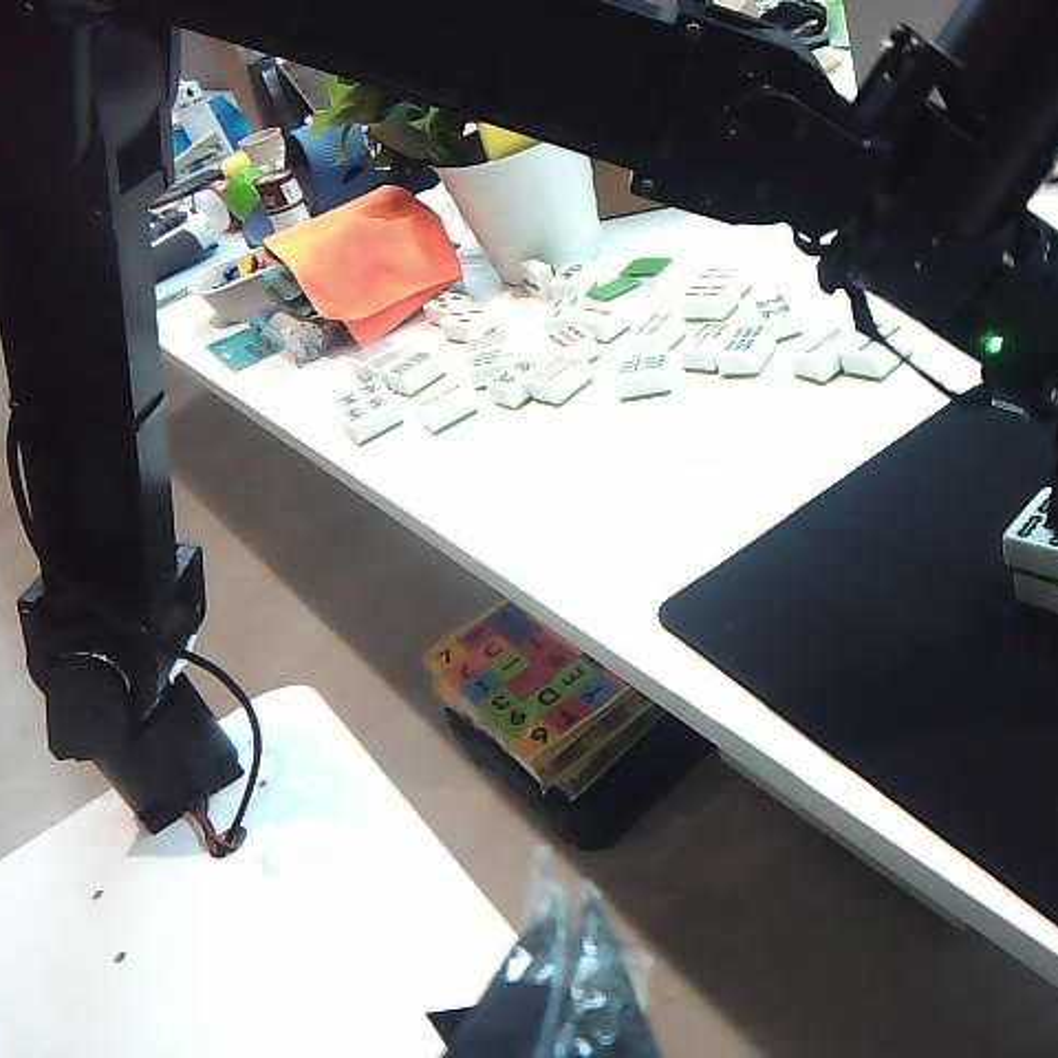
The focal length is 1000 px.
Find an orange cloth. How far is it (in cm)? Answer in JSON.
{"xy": [375, 252], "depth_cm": 101.5}
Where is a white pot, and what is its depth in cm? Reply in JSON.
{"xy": [536, 210], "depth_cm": 99.0}
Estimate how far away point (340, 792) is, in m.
0.532
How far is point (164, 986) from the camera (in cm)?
46.4
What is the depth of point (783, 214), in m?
0.379
